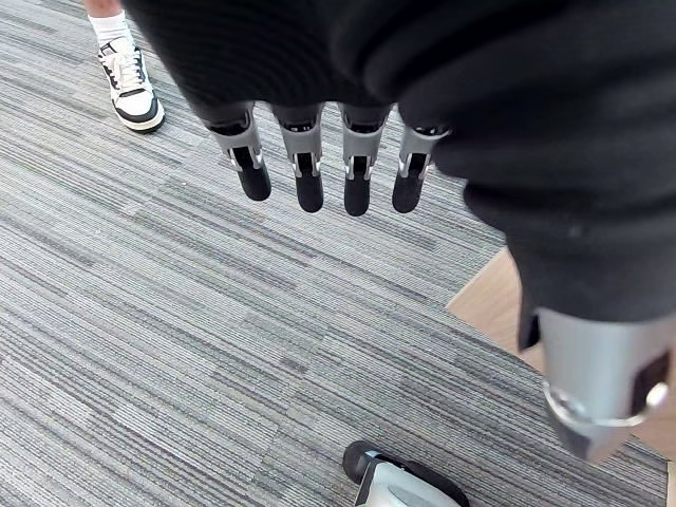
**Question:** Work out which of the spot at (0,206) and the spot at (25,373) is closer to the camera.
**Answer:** That's the spot at (25,373).

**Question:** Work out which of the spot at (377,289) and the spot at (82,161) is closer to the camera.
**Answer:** That's the spot at (377,289).

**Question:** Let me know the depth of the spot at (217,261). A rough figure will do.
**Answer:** Around 630 millimetres.

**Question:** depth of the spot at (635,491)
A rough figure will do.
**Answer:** It's about 494 millimetres away.

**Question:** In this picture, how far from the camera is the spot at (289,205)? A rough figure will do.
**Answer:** Roughly 699 millimetres.

